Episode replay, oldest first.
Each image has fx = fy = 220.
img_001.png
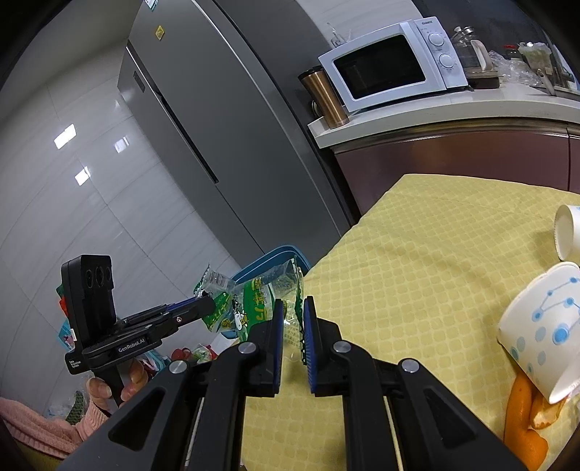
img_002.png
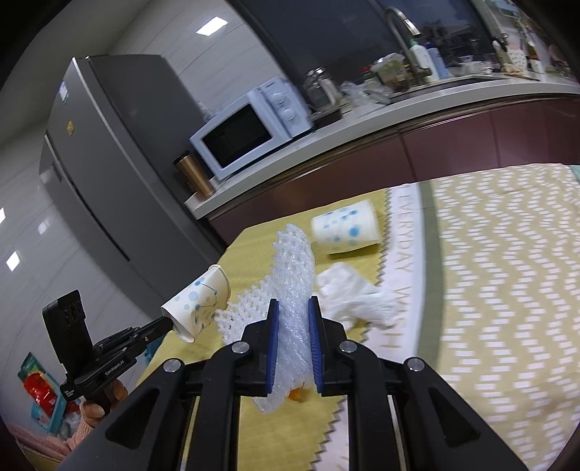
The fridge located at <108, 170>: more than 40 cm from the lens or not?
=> yes
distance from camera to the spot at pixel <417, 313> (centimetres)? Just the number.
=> 17.2
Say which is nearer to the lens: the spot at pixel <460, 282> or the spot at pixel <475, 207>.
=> spot at pixel <460, 282>
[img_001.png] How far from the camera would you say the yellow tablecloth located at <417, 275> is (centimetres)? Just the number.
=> 19.3
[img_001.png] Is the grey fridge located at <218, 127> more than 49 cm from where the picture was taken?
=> yes
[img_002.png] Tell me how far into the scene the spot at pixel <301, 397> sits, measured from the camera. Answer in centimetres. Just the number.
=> 16.7
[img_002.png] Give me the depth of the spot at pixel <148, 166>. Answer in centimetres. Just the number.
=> 64.7
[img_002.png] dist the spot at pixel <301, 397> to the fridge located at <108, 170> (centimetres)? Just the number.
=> 94.2
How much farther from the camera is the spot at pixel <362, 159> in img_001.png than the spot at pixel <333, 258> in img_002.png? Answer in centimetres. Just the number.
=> 29.0
